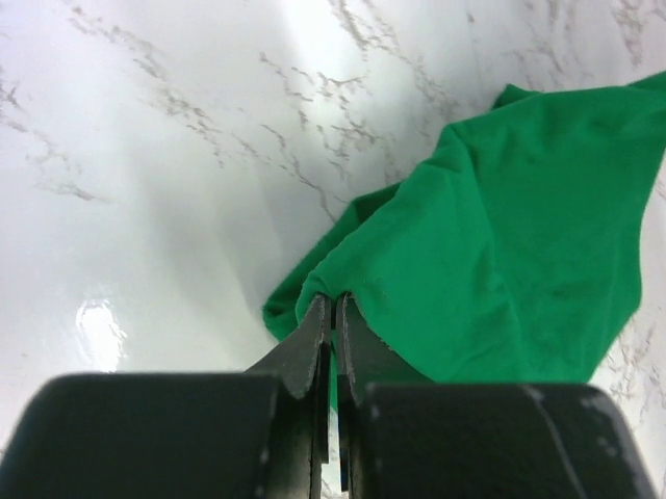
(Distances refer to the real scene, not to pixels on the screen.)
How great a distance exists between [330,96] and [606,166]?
0.546 ft

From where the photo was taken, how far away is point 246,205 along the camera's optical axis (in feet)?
0.647

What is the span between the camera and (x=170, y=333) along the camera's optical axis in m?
0.188

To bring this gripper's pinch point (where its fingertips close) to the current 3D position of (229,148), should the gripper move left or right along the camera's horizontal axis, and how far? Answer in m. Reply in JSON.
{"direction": "left", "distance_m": 0.050}

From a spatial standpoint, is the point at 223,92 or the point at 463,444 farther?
the point at 223,92

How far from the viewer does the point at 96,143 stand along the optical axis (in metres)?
0.170

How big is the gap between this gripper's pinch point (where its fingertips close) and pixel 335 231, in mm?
72

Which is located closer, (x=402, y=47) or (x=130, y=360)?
(x=130, y=360)

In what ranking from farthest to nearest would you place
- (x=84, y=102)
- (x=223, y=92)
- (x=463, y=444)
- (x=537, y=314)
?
(x=537, y=314) > (x=223, y=92) > (x=84, y=102) > (x=463, y=444)

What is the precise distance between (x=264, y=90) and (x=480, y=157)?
0.116 m

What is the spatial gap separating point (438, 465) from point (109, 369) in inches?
7.42

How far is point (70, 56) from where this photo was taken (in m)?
0.164

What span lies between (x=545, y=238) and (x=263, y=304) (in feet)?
0.575

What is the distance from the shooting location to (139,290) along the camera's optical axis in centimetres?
18.1

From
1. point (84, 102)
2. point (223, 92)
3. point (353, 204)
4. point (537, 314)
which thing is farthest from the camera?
point (537, 314)

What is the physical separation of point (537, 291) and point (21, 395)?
0.916 feet

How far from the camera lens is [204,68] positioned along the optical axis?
18.4 cm

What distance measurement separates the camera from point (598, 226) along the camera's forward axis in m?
0.258

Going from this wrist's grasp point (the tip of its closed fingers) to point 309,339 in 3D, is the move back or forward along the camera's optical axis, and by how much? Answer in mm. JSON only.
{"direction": "back", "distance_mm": 51}

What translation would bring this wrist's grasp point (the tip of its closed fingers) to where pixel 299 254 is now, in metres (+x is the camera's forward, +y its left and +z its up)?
(0.060, 0.019, 0.017)

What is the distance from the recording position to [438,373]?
0.236 meters

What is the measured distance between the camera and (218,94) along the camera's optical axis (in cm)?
18.8

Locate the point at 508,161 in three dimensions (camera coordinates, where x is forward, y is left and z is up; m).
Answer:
(0.223, -0.093, 0.049)

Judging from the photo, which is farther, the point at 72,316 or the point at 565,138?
the point at 565,138

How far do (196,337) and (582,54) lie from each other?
30.7 centimetres

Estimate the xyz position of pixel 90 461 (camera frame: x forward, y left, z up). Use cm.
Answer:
(3.0, 1.8, -1.6)

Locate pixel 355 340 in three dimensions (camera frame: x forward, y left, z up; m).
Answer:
(0.098, -0.004, -0.021)
